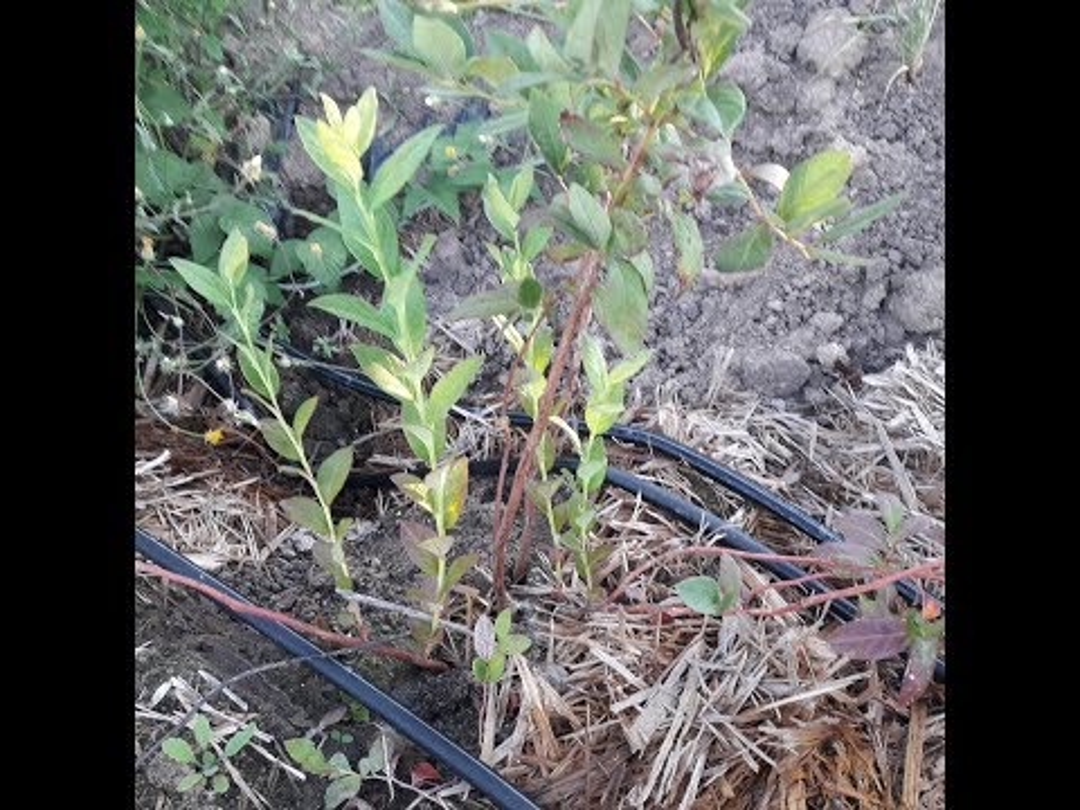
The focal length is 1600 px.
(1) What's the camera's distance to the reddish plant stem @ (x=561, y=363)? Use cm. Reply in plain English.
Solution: From the viewpoint of this photo, the reddish plant stem @ (x=561, y=363) is 94.2cm away.
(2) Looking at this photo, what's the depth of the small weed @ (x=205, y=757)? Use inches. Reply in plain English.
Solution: Seen from the camera, the small weed @ (x=205, y=757) lies at a depth of 38.3in.
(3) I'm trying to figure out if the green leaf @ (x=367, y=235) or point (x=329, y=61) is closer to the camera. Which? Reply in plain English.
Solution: Of the green leaf @ (x=367, y=235) and point (x=329, y=61), the shallower in depth is the green leaf @ (x=367, y=235).
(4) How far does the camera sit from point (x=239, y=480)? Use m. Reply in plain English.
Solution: The z-distance from the camera to point (x=239, y=480) is 1.225m.
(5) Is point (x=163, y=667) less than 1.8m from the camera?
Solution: Yes
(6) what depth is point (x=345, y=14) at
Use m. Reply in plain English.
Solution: Seen from the camera, point (x=345, y=14) lies at a depth of 1.439m.
